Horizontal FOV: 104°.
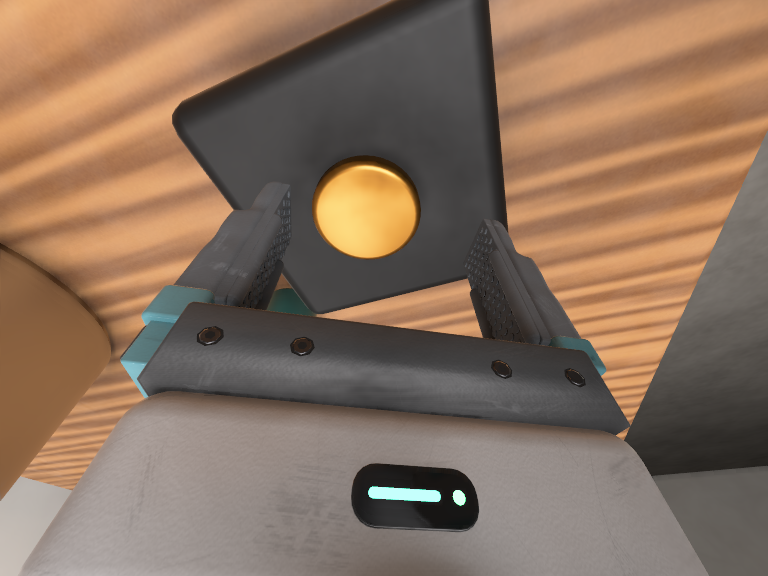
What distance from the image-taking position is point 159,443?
0.144 ft

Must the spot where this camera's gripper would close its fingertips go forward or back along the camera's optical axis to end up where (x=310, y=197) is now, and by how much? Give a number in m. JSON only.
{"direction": "forward", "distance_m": 0.022}

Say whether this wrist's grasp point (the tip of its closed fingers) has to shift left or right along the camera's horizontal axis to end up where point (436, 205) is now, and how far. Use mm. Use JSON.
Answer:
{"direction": "right", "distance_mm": 30}

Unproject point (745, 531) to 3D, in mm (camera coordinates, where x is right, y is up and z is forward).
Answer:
(3643, -2454, 3051)

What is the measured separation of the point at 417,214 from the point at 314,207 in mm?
57

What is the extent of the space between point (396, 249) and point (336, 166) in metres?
0.06

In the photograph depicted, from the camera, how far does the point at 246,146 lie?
0.15 meters

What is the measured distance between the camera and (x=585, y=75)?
0.21 meters

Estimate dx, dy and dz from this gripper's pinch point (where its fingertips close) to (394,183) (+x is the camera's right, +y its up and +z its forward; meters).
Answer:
(0.005, 0.024, 0.006)

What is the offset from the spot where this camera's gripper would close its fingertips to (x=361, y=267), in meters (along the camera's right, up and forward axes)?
(-0.016, -0.016, 0.056)

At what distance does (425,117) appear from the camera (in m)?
0.14

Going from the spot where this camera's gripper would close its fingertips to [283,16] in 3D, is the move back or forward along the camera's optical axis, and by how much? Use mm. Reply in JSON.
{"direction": "forward", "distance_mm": 37}

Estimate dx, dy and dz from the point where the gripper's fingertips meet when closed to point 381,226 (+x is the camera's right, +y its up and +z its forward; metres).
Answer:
(-0.002, 0.005, 0.023)

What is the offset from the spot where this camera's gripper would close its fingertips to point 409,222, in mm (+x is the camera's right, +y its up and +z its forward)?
(14, 7, 21)

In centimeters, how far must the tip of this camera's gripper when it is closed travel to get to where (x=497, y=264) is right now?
5.8

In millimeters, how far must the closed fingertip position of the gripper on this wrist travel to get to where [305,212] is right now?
57

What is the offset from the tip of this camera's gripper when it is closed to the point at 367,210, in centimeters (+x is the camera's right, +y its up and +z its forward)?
(-1.0, 1.3, 1.6)

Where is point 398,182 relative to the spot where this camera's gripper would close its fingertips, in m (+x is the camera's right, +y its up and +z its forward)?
(0.007, 0.024, 0.006)

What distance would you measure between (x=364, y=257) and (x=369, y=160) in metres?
0.06

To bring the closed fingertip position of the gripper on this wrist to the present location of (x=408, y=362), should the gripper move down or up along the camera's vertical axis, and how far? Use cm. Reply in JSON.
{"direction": "down", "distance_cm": 4.6}
